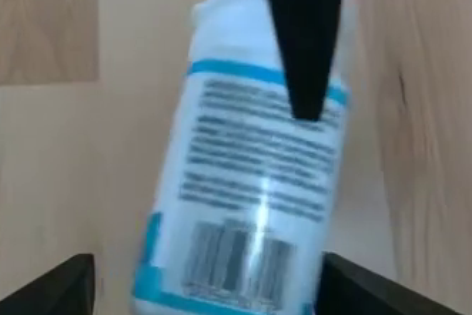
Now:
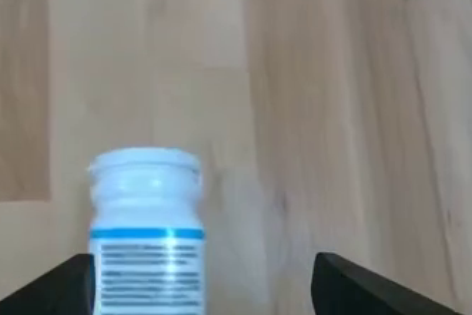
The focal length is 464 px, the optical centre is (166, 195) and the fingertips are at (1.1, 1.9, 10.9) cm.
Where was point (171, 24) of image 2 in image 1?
out of view
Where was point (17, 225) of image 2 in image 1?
[59, 112]
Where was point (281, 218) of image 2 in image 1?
[397, 99]
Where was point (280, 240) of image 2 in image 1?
[392, 122]
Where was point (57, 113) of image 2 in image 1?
out of view
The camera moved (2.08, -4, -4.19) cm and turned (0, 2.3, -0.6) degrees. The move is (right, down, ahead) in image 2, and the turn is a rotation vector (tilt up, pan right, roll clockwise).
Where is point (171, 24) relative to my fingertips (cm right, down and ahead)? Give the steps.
In image 1: out of view, so can't triangulate
Depth by eye ≈ 21.0 cm
Right of the camera = (x - centre x) × depth / focal length = (171 - 166) × 21.0 / 464 = 0.2 cm
Down from the camera = (y - centre y) × depth / focal length = (24 - 195) × 21.0 / 464 = -7.7 cm
Offset = (right, down, depth) - fingertips = (0.2, -7.7, 21.0) - (1.1, 1.9, 10.9) = (-0.9, -9.6, 10.1) cm
Between the fingers? no
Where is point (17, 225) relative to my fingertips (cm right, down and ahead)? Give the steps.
In image 1: (59, 112)
Lens distortion: small
With the camera's turn undone = (59, 112) rotated by (0, -2.3, 0.6) degrees = (40, 110)
Parallax in y = 110 - 225 = -115 px
Pixels from centre = 110 - 195 = -85 px
Depth = (focal length × move down - pixels from centre × move ahead) / parallax = (464 × (-4) - (-85) × (-4.19)) / (-115) = (-1856 - 356.15) / (-115) = -2212.15 / (-115) = 19.2 cm
Right of the camera = (x - centre x) × depth / focal length = (17 - 166) × 19.2 / 464 = -6.2 cm
Down from the camera = (y - centre y) × depth / focal length = (225 - 195) × 19.2 / 464 = 1.2 cm
Offset = (right, down, depth) - fingertips = (-6.2, 1.2, 19.2) - (1.1, 1.9, 10.9) = (-7.3, -0.7, 8.3) cm
Between the fingers? no
